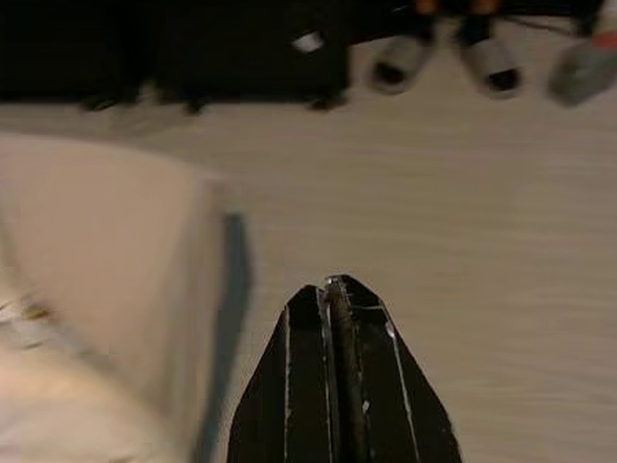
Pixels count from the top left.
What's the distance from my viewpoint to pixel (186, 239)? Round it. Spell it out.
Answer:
sixty-eight centimetres
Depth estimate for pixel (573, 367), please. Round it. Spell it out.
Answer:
ninety-four centimetres
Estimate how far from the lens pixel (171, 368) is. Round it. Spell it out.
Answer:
sixty centimetres
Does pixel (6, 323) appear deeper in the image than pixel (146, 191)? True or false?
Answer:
false
